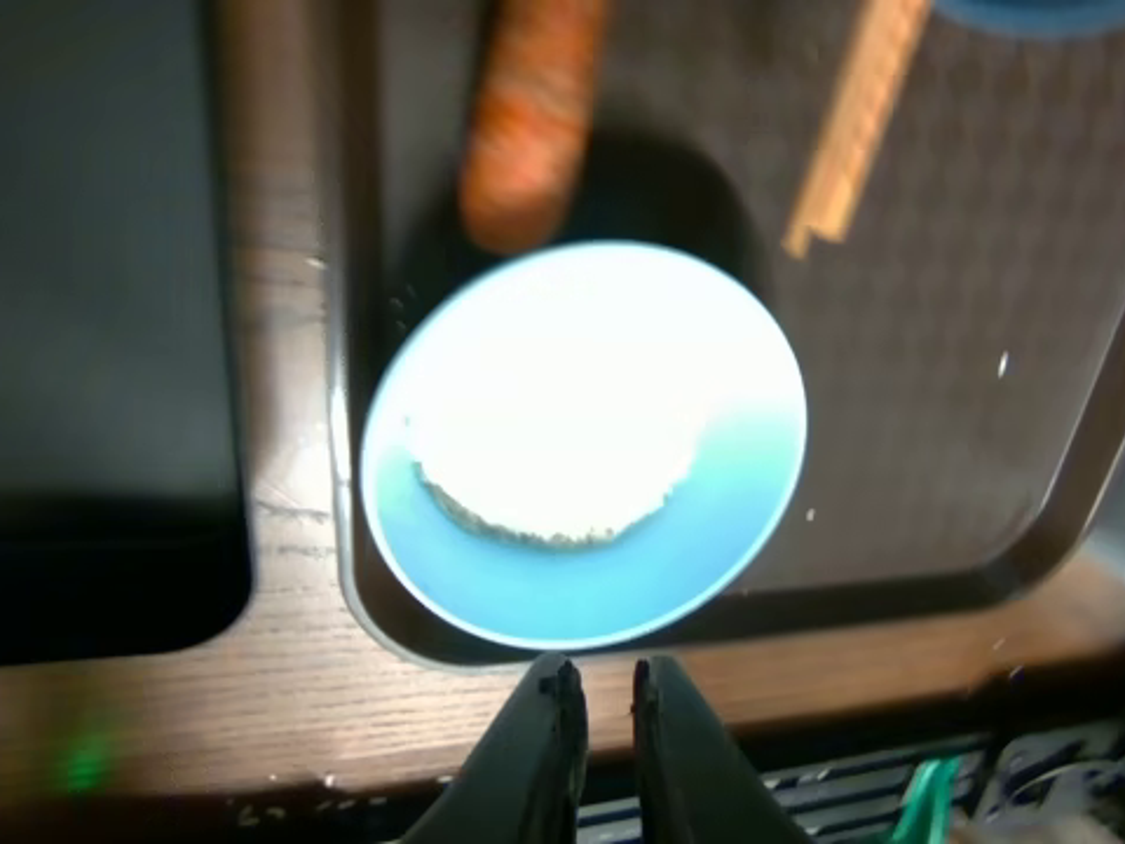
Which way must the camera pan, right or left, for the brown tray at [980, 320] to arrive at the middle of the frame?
right
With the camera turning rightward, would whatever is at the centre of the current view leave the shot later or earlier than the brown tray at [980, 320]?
earlier
